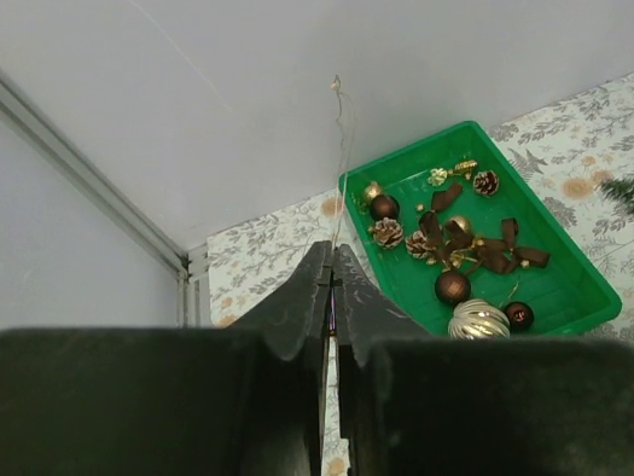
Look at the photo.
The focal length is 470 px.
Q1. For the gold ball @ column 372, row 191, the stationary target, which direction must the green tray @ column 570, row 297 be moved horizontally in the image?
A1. left

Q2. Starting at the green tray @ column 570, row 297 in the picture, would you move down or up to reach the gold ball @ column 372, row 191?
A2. up

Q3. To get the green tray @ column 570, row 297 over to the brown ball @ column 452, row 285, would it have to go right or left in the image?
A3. left

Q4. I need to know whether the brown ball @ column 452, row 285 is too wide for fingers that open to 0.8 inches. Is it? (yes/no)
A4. yes

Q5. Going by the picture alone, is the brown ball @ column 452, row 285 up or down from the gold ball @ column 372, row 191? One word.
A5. down

